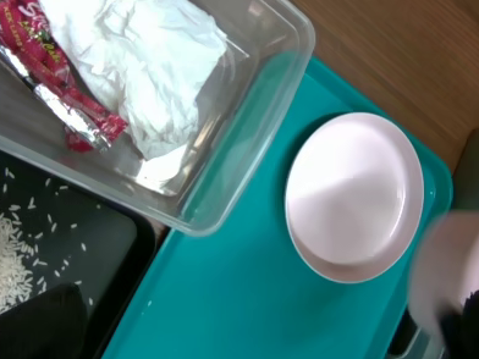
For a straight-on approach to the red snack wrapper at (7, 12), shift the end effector 19 cm to the left and 5 cm up.
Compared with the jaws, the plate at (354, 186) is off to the right.
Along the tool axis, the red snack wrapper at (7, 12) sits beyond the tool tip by 22 cm.
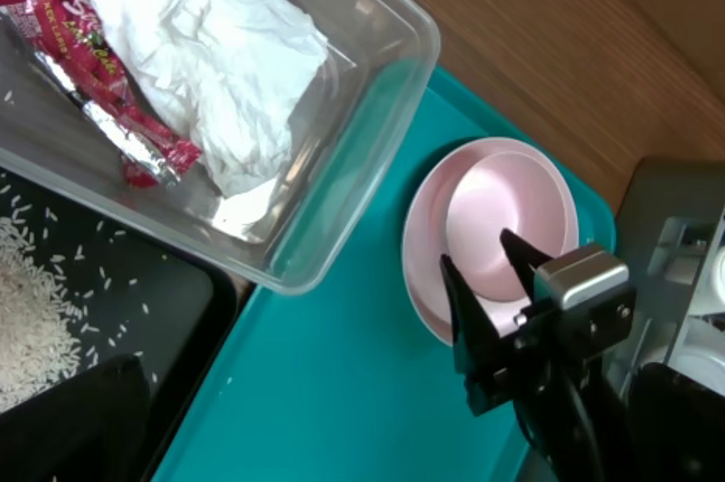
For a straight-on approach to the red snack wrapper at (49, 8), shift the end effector 19 cm to the left and 5 cm up.
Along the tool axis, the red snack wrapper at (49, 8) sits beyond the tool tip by 22 cm.
